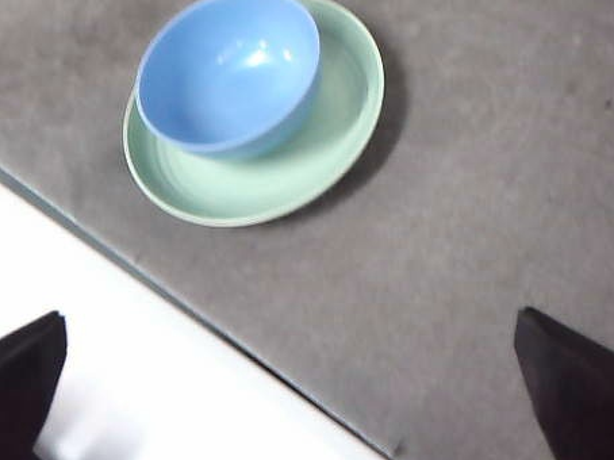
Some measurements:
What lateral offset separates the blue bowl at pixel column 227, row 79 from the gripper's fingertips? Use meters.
Approximately 0.048 m left.
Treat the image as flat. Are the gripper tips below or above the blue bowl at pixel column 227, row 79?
In the image, the gripper tips are below the blue bowl at pixel column 227, row 79.
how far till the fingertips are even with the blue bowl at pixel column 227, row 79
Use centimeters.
36.0 cm more.
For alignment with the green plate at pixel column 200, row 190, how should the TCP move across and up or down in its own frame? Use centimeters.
Move 6.5 cm left and 9.3 cm down.
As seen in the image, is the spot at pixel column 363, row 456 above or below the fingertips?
The spot at pixel column 363, row 456 appears below the fingertips in the image.
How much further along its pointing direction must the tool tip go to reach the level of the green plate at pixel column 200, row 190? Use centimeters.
Estimated 30.5 cm.
